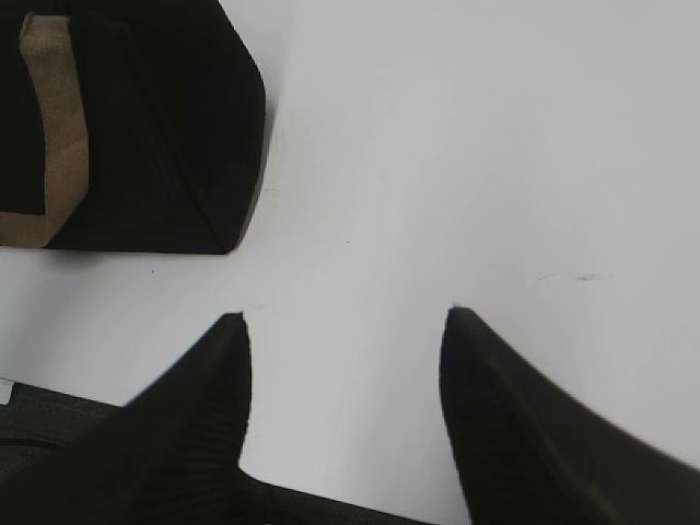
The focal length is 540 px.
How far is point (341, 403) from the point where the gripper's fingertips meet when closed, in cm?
26.4

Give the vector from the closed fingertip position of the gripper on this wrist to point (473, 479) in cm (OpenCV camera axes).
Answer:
(2.3, 1.8, -2.1)

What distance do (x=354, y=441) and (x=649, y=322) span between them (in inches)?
8.62

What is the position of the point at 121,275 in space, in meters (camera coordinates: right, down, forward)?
(-0.181, 0.025, 0.423)

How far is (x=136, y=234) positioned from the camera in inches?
15.63

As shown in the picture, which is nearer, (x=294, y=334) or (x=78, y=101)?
(x=78, y=101)

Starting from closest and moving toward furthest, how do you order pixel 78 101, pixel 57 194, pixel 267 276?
pixel 78 101, pixel 57 194, pixel 267 276

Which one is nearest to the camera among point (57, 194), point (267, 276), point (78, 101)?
point (78, 101)

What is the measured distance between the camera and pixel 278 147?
0.458 metres

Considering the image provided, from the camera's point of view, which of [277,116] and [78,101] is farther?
[277,116]

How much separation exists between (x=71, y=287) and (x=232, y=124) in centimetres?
18.2

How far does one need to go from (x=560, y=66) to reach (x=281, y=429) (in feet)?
1.227

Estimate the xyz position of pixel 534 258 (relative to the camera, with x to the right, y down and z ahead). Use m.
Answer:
(0.135, 0.012, 0.400)

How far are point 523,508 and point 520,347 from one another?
31.7cm

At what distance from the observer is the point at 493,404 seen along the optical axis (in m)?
0.088

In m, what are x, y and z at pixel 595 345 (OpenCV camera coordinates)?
(0.168, 0.071, 0.372)

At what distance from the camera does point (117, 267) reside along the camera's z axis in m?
0.426

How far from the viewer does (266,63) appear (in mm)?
495

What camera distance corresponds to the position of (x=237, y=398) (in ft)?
0.349

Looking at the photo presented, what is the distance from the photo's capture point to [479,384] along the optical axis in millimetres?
95

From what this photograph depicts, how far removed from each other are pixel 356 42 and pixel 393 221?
18.6 centimetres

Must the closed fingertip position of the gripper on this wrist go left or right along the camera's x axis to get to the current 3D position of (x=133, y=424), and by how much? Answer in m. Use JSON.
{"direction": "left", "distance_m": 0.029}

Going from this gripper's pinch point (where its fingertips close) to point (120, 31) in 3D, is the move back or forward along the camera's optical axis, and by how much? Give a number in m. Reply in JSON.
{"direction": "forward", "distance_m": 0.149}

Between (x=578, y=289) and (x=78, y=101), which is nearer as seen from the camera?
(x=78, y=101)

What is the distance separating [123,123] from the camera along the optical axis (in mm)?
309

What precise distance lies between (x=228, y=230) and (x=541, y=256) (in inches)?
9.27

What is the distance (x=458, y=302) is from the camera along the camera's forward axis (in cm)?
39.2
